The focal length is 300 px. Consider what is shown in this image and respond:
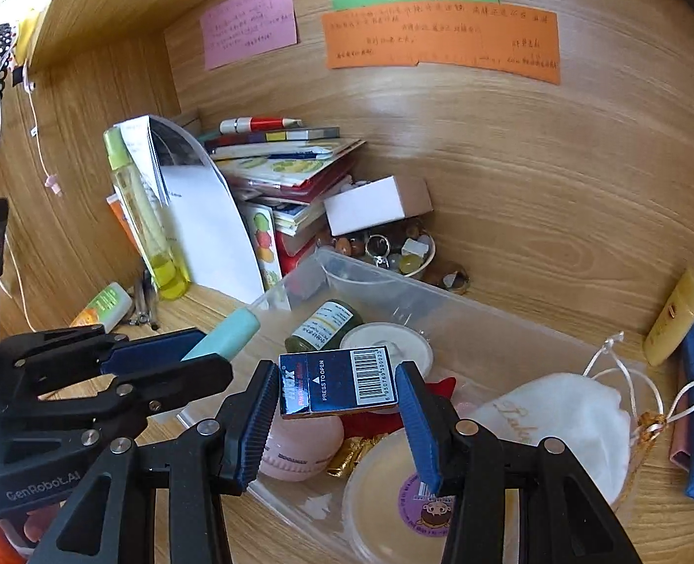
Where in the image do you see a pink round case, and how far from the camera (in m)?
(303, 448), 0.138 m

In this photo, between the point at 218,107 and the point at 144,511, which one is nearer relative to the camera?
the point at 144,511

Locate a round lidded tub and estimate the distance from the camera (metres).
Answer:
[399, 505], 0.084 metres

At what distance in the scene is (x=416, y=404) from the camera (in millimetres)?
89

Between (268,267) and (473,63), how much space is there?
256 mm

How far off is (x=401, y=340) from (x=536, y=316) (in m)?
0.165

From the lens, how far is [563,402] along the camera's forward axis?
108mm

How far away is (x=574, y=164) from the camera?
0.615ft

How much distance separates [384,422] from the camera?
0.562 ft

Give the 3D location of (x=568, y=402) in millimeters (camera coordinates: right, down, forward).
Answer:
(105, 55, 107)

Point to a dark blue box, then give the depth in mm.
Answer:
(337, 382), 115 mm

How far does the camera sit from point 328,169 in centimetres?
24.9

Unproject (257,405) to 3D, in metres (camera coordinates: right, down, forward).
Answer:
(-0.028, 0.039, 0.087)

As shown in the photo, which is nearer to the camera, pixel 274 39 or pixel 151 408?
pixel 151 408

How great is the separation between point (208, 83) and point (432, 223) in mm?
337

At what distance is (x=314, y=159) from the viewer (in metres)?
0.235

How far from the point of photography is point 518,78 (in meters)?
0.173

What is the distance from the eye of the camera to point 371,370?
119mm

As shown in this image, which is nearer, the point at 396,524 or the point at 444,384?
the point at 396,524

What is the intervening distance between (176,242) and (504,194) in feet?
1.180
